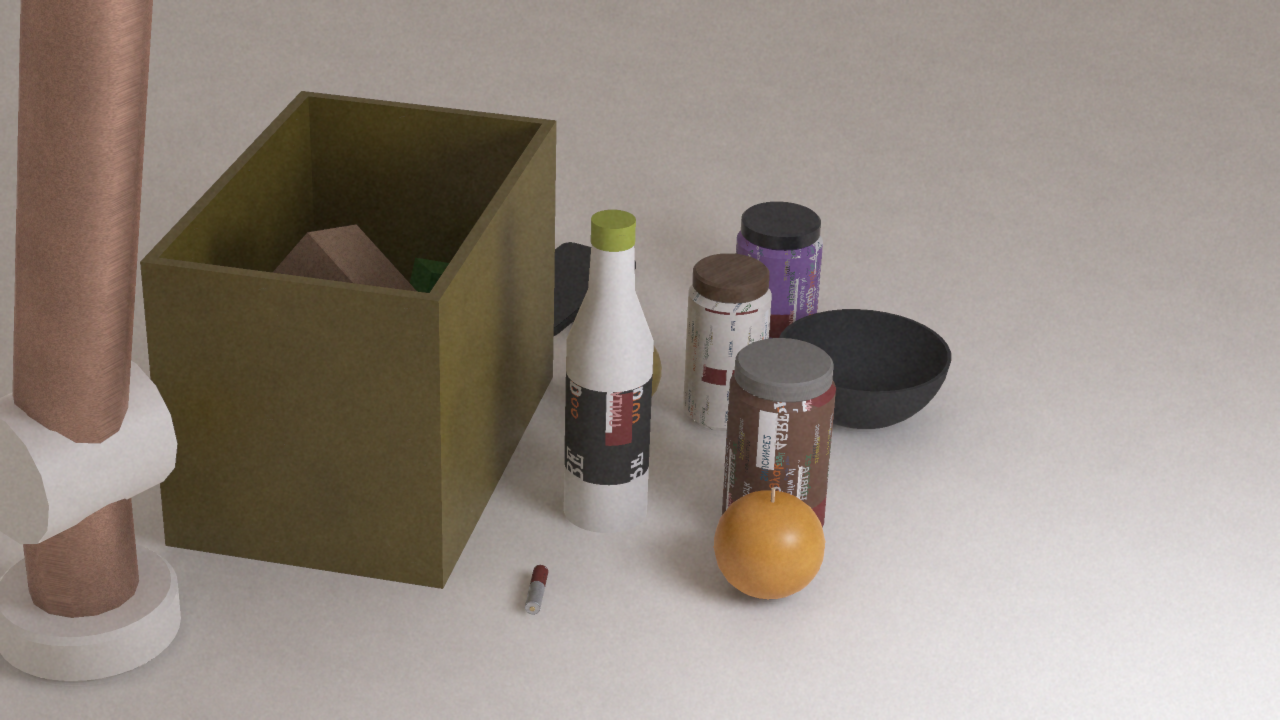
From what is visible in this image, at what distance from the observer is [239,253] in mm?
1562

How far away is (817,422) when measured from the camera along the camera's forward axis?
1.494 meters

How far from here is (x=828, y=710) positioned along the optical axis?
54.51 inches

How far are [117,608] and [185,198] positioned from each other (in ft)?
2.261

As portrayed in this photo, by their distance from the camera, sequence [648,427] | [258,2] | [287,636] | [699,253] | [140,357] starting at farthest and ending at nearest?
[258,2]
[699,253]
[140,357]
[648,427]
[287,636]

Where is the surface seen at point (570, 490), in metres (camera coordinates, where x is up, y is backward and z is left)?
(-0.092, -1.550, 0.049)

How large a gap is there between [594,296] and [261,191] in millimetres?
278

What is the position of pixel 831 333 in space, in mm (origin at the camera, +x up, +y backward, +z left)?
(21, -1744, -152)

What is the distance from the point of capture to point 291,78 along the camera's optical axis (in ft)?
7.437

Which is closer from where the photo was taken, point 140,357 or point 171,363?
point 171,363

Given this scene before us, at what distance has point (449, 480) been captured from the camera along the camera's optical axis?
1.465 metres

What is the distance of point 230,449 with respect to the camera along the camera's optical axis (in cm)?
146.9

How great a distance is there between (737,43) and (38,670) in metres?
1.247

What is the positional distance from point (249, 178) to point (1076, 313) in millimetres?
722

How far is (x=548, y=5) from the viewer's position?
2479 mm

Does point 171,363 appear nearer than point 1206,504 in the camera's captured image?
Yes

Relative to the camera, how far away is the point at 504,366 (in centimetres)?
157.6

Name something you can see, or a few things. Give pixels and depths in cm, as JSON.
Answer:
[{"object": "battery", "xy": [536, 589], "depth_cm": 147.1}]
